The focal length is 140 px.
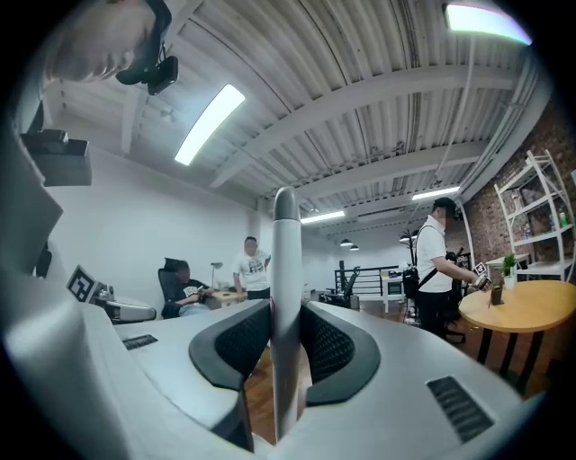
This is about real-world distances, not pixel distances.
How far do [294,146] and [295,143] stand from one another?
0.272ft

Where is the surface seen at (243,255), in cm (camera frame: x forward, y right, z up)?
(205.8, -68.0, -44.7)

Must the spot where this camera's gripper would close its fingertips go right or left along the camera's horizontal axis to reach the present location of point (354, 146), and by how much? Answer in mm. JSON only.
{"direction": "right", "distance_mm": 1228}

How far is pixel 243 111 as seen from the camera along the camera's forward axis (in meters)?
1.525

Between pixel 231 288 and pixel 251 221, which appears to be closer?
pixel 231 288

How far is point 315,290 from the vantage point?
5.839m

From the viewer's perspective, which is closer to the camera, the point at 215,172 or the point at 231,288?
the point at 231,288

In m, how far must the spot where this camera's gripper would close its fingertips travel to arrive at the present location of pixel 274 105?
2.189

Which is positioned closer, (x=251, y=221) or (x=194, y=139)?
(x=194, y=139)

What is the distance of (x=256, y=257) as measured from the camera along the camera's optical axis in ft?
6.951

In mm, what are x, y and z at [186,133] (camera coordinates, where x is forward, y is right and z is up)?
(1670, -1644, 1546)

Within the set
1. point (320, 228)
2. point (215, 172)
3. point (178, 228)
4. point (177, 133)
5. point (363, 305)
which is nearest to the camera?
point (177, 133)

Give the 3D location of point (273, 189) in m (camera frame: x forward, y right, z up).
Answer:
(3.557, -0.367, 1.022)

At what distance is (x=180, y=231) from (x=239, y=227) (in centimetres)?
142.3

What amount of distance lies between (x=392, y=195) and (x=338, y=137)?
315.4 cm

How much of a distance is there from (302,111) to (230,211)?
2.582 metres

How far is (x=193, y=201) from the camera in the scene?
7.946 feet

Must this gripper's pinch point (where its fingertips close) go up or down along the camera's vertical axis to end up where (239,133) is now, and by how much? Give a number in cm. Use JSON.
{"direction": "up", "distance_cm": 157.1}

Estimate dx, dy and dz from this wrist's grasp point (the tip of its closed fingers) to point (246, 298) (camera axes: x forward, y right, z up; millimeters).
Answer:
(1773, -609, -1033)

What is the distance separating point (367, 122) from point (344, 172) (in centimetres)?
124.0

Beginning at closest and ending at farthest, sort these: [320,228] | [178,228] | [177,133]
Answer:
[177,133] < [178,228] < [320,228]

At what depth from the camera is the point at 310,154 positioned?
7.755ft

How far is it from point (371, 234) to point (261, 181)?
15.611 feet

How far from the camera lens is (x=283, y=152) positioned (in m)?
2.329

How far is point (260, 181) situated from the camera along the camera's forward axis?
3.227 meters

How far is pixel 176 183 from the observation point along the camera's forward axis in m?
2.157

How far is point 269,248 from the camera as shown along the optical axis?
3.779 metres
